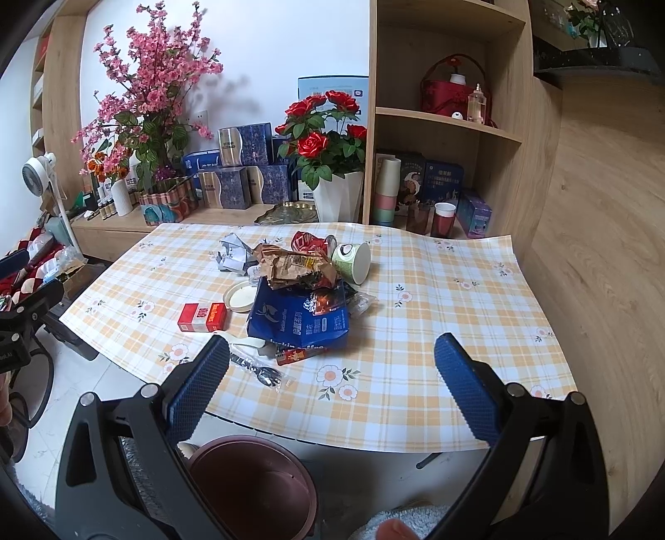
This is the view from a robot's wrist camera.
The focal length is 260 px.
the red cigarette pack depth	41.3 cm
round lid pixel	<239, 295>
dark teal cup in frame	false
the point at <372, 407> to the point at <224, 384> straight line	22.0 cm
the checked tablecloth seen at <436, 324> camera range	43.7 cm
